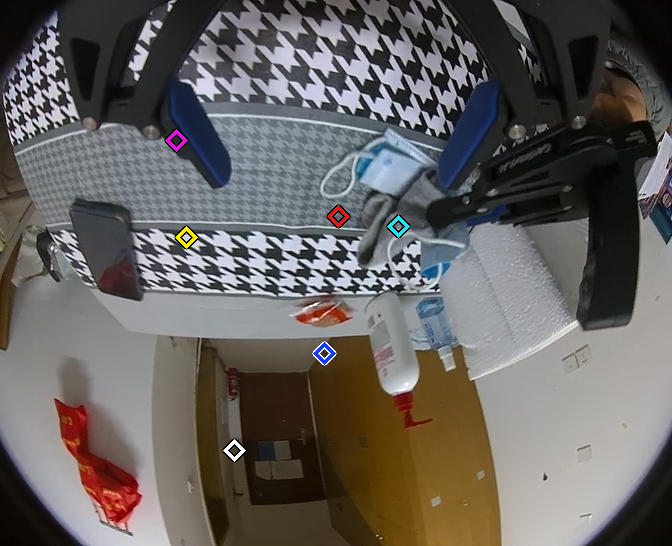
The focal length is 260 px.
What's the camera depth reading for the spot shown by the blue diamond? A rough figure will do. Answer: 2839 mm
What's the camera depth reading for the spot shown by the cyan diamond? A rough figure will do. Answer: 197 mm
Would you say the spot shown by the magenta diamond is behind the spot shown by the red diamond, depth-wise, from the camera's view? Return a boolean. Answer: false
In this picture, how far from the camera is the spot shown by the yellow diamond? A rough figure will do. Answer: 226 mm
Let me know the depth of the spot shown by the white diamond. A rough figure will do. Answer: 2609 mm
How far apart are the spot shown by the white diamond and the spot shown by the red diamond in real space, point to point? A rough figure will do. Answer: 3820 mm
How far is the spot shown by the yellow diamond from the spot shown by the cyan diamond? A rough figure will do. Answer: 200 mm
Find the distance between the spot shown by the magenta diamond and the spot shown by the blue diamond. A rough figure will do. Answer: 2986 mm
